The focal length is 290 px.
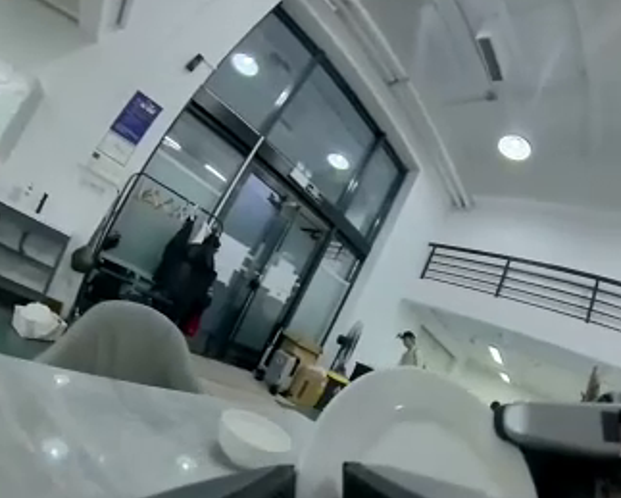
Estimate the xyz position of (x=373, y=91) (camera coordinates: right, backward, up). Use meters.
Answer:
(0.932, -4.305, 2.427)

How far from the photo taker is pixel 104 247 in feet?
7.734

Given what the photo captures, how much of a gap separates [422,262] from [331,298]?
2199mm

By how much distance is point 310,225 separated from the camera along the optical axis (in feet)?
13.881

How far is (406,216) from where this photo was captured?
201.99 inches

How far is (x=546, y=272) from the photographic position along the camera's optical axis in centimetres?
396.0

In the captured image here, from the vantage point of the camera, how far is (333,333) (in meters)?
4.537

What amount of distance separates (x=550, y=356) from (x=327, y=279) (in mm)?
3915

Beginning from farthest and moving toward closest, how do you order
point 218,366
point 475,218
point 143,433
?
point 475,218 → point 218,366 → point 143,433

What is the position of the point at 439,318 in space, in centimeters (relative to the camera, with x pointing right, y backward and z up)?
(258.7, -536.5, -130.0)

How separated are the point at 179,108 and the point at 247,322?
8.506 ft

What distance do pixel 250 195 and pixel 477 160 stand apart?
403.3 centimetres

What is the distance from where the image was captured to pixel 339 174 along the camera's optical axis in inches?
178.74

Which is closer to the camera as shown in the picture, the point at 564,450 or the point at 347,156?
the point at 564,450

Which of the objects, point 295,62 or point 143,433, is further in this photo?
point 295,62

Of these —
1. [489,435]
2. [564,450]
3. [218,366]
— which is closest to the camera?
[564,450]

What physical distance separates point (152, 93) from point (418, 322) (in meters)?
5.854

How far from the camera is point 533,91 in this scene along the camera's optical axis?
3.293m

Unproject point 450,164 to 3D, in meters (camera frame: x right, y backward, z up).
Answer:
(2.489, -5.034, 1.610)

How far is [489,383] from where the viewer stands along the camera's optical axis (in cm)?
536.5

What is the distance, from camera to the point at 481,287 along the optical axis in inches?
180.60

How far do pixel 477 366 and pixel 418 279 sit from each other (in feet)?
8.759

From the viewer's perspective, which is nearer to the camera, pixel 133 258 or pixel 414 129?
pixel 133 258
